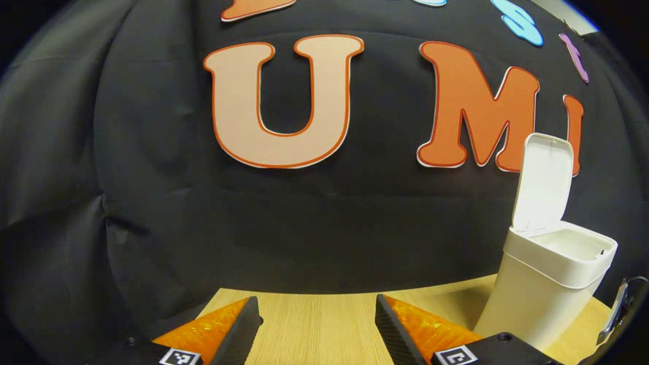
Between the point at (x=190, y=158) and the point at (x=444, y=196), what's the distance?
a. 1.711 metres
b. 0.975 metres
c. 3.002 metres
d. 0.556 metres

d.

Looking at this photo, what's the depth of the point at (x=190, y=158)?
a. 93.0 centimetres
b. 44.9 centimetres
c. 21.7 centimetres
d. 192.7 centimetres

b.

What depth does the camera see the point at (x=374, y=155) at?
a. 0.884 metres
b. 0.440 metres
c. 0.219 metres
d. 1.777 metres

b.

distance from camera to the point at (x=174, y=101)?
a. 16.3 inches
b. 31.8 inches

a.

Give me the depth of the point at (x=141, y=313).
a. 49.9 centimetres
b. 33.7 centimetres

b.

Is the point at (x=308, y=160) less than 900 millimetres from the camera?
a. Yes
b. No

a.

